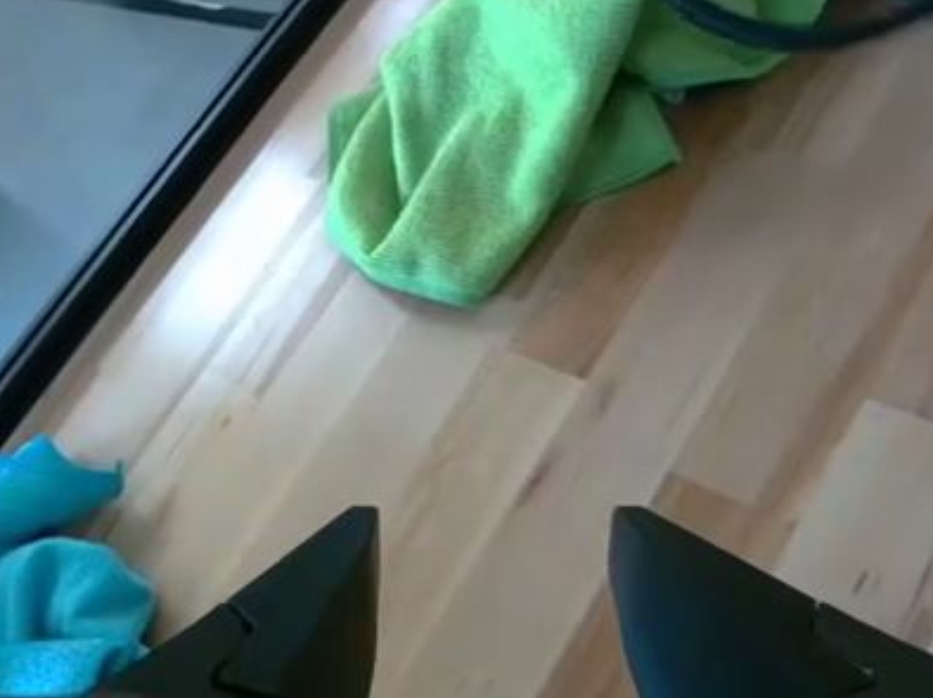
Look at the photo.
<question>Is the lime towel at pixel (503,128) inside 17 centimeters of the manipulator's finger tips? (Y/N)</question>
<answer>N.</answer>
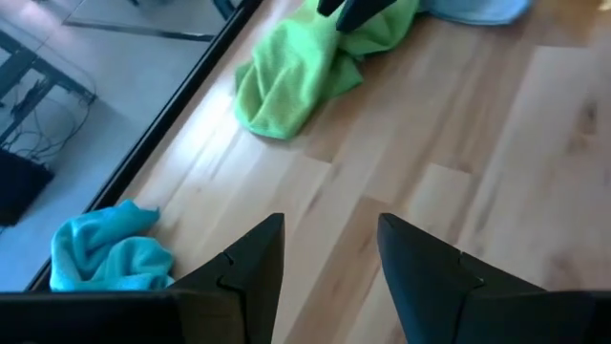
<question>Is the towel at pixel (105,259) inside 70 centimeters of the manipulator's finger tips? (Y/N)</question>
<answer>Y.</answer>
